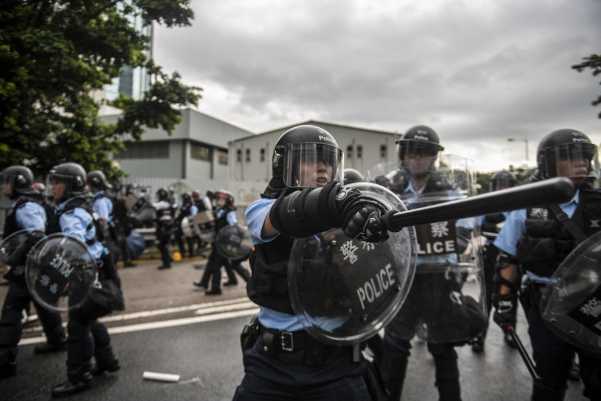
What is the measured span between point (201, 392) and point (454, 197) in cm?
282

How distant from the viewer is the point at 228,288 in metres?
7.21

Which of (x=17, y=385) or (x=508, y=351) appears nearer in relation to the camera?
(x=17, y=385)

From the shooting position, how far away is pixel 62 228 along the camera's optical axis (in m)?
3.24

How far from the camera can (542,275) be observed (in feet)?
7.72

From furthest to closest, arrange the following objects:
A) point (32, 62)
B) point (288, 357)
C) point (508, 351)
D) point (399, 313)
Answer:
point (508, 351)
point (32, 62)
point (399, 313)
point (288, 357)

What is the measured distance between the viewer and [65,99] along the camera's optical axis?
7.60 m

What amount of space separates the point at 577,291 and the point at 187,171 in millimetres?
26933

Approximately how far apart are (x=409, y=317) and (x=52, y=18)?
4.36m

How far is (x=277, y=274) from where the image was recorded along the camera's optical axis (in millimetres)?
1653

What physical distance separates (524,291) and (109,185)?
29.6ft

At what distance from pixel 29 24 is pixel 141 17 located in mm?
5941

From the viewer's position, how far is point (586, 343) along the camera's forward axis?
173 centimetres

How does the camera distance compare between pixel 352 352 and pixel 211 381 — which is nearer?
pixel 352 352

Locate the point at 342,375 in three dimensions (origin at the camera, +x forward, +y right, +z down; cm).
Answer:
(160, 19, 80)

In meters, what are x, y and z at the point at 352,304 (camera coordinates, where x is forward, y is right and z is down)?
(1.48, 0.22, 0.44)

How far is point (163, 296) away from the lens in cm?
655

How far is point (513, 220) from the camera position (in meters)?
2.66

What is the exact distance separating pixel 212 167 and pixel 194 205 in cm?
1976

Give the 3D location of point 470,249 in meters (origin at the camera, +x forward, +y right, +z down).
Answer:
(2.74, 1.34, 0.39)

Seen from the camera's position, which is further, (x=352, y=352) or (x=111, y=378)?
(x=111, y=378)

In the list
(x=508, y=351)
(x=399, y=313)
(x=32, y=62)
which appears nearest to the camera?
(x=399, y=313)

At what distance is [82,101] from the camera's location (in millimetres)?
9477
